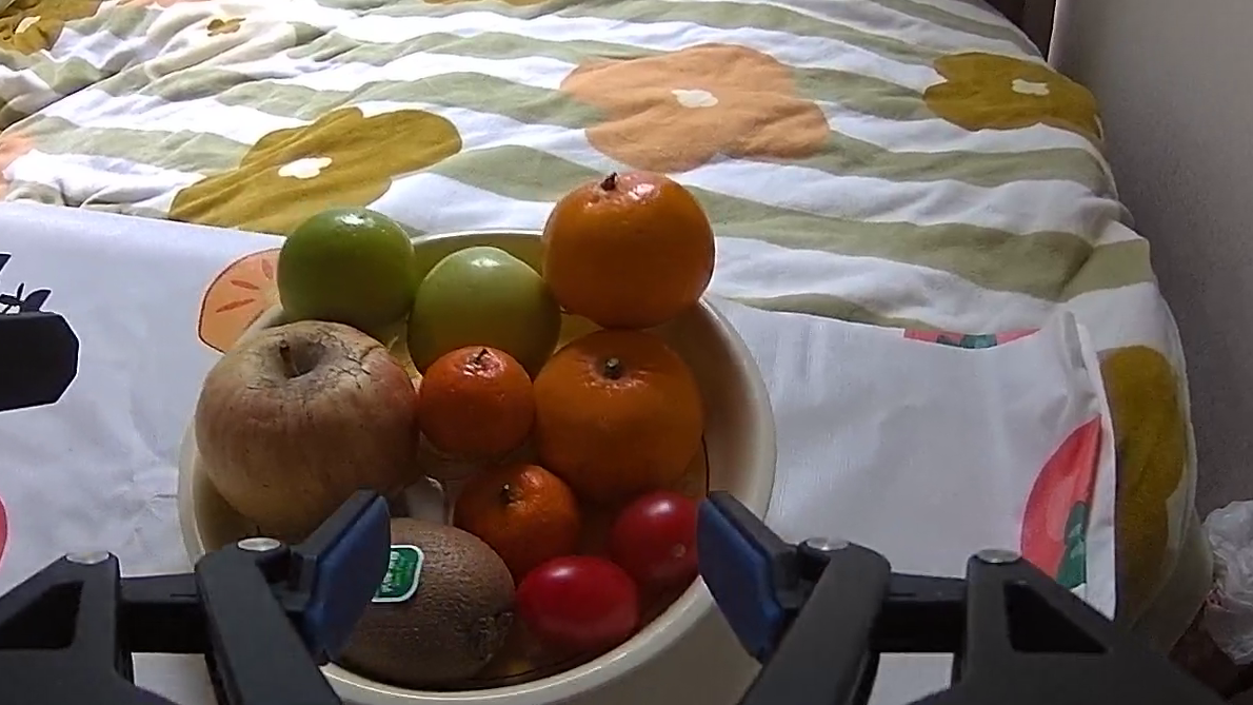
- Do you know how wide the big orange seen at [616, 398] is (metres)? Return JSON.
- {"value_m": 0.051}
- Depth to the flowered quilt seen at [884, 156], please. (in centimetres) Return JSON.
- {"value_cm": 71.0}
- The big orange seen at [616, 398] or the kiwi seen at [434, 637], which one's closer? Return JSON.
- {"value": "kiwi"}
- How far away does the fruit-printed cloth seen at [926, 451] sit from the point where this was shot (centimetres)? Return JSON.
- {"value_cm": 26.4}
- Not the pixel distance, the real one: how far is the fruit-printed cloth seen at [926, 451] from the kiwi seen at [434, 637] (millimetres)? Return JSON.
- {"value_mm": 189}
